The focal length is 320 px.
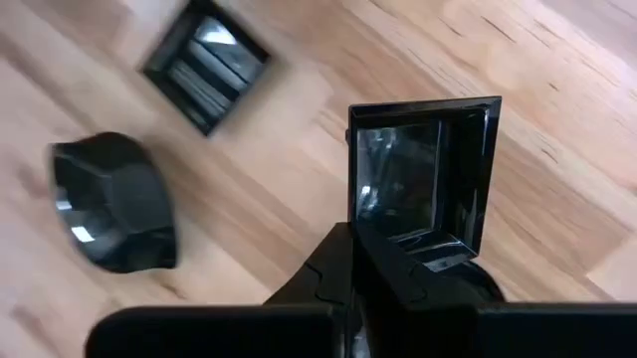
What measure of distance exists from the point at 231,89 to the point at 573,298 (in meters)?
0.220

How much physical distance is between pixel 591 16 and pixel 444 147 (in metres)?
0.113

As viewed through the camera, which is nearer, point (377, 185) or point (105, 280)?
point (377, 185)

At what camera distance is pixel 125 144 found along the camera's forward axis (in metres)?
0.194

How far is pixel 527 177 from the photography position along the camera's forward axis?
16.5 cm

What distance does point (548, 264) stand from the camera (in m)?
0.168

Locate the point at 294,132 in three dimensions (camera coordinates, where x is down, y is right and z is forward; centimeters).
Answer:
(-2.7, -1.7, 18.9)

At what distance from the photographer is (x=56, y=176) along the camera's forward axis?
20.3 cm

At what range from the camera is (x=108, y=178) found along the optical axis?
0.630 ft

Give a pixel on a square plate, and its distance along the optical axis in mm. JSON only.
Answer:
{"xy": [423, 174], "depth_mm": 110}

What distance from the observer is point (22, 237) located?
251 mm

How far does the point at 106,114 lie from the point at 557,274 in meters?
0.291

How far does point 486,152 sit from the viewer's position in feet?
0.345

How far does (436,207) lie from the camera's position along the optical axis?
4.47 inches

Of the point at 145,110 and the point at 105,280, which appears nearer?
the point at 145,110

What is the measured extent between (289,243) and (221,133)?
0.080 m

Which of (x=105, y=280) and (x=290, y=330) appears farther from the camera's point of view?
(x=105, y=280)

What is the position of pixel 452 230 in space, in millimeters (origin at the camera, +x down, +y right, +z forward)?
(19, 46, 116)
